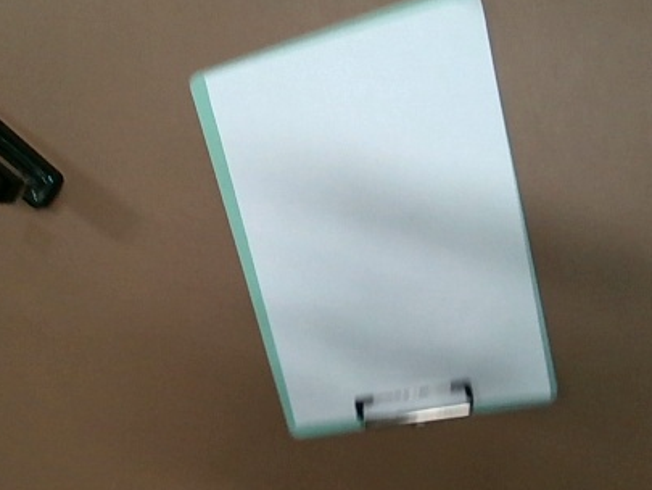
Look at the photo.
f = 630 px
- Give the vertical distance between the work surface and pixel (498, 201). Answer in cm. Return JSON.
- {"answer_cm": 0.0}
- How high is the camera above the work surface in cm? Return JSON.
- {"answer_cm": 47.9}
